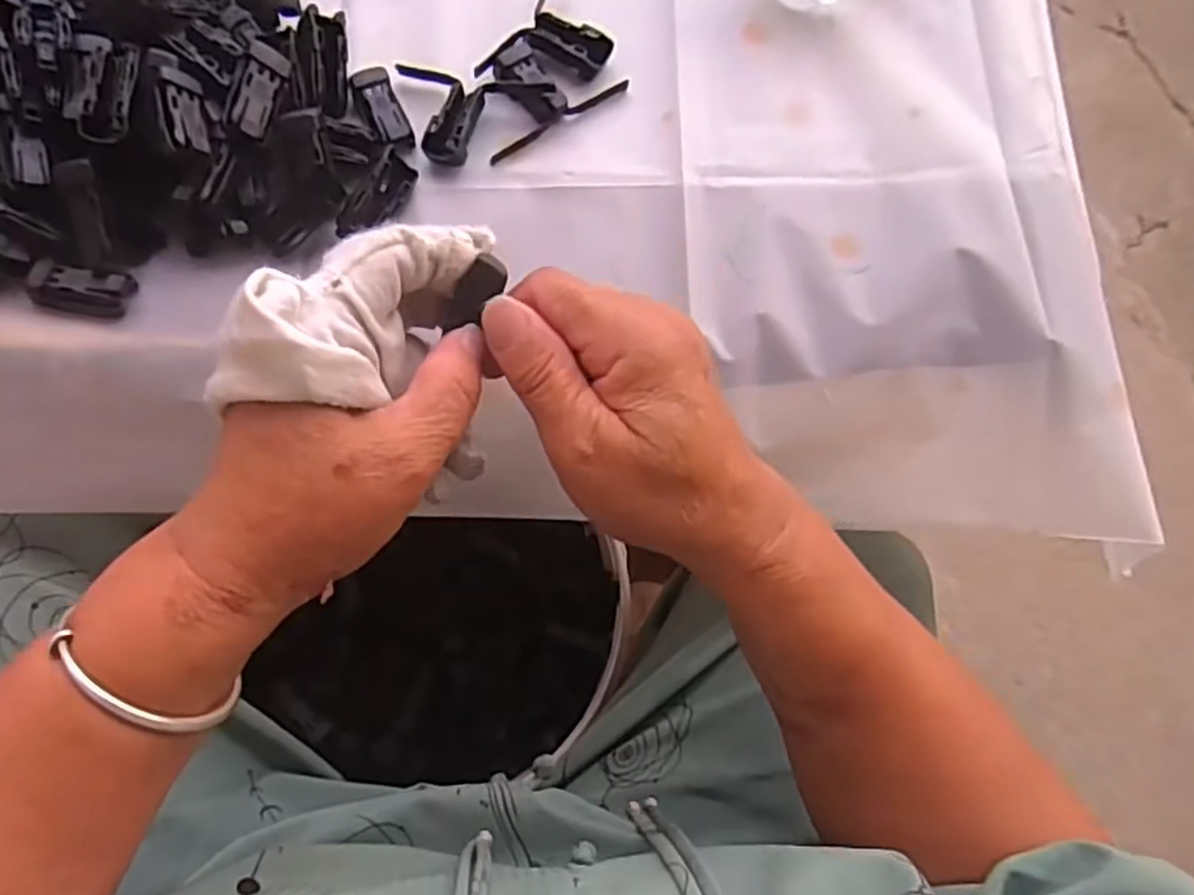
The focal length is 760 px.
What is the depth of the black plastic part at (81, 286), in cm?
35.0
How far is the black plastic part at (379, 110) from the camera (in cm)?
38.2
